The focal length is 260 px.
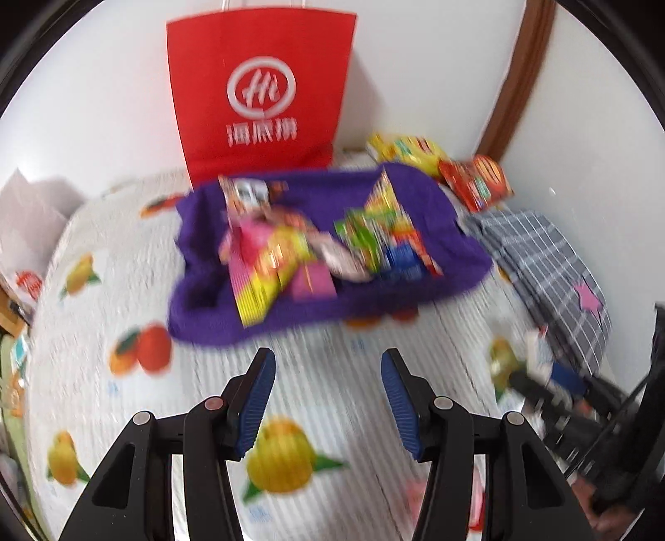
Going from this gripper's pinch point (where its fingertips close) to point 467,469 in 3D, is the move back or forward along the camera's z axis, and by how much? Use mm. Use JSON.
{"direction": "back", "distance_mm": 85}

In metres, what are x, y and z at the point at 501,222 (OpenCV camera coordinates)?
(0.283, -0.107, 0.335)

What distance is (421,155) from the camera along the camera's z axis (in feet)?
1.333

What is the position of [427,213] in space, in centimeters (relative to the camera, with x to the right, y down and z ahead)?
(14.3, -10.7, 33.5)

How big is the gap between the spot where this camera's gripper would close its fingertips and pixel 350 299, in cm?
9.0

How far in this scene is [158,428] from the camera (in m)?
0.063

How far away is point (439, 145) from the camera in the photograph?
1.687 feet

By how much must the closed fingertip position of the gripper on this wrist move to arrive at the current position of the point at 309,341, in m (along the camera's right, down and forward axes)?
(-0.016, 0.012, 0.091)

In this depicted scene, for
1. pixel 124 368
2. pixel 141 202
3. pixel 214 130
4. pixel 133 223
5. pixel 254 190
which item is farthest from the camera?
pixel 141 202

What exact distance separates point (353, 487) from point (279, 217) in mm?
242

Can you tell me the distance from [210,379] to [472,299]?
11.42 inches

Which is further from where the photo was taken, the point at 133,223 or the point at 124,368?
the point at 133,223

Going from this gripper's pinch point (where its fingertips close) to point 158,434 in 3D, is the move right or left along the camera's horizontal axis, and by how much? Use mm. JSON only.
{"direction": "left", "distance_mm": 55}

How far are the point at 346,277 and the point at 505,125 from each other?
0.633 m

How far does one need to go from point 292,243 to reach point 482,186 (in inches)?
15.05

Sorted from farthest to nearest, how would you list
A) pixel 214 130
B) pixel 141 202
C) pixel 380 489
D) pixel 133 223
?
1. pixel 141 202
2. pixel 133 223
3. pixel 214 130
4. pixel 380 489

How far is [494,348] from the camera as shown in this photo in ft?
0.767

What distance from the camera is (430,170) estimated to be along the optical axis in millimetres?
419

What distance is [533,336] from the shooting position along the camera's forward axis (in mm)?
134

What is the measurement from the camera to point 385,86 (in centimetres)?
36.4

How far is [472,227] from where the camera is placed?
0.341 m

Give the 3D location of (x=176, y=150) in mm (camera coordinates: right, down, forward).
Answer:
(-270, -247, 352)

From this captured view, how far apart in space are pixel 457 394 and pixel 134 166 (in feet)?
1.947

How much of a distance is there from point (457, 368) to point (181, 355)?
25.8cm

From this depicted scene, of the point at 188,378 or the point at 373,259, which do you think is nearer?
the point at 188,378

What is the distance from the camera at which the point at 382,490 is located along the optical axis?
0.150 m

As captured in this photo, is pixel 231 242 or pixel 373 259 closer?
pixel 231 242
